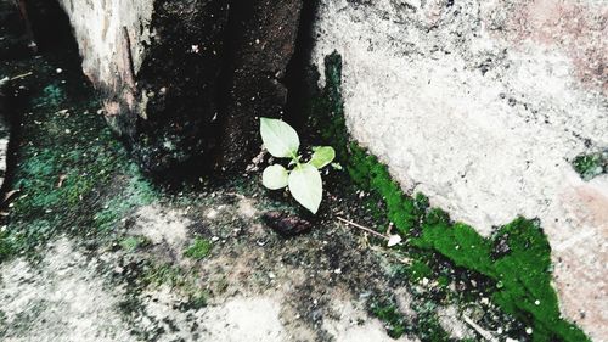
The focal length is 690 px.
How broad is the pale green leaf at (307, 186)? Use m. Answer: 0.015 m
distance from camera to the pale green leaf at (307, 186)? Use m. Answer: 0.320 m
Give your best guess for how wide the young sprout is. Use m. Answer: 0.036 m
